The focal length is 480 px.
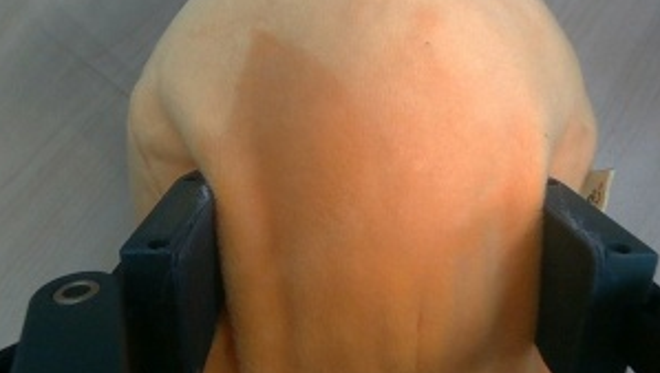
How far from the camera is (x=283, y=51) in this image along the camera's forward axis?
0.089 meters

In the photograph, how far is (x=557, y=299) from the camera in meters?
0.084

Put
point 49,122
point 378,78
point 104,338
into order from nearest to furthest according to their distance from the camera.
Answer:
point 104,338
point 378,78
point 49,122

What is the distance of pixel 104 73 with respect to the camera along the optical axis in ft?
0.679

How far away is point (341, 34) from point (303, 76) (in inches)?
0.41

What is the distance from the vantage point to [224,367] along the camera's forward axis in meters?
0.093

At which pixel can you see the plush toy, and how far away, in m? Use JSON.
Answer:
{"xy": [382, 162], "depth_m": 0.084}

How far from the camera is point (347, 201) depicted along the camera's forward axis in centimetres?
8.4

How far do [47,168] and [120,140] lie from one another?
0.109 ft

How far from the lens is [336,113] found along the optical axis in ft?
0.279

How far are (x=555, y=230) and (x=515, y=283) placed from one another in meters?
0.013

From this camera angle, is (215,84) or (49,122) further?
(49,122)

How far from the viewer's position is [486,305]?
9.0 centimetres

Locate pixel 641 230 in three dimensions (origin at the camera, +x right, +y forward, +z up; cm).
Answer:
(12.5, 19.4, -1.8)

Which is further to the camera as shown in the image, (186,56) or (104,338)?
(186,56)

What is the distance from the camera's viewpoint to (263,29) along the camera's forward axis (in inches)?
3.61

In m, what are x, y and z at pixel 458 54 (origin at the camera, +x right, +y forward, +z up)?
(0.023, 0.088, 0.024)
